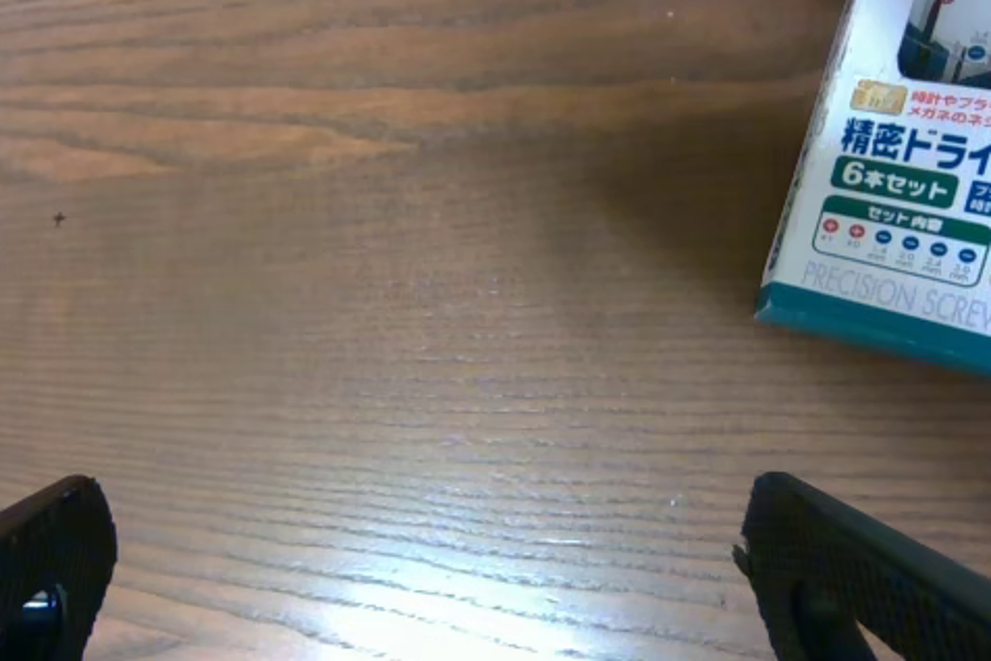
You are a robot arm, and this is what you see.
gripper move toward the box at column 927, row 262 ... 5.2 inches to the right / 0.1 inches up / 3.5 inches forward.
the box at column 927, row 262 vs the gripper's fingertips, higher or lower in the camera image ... Higher.
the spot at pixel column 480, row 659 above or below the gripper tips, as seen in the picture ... Below.
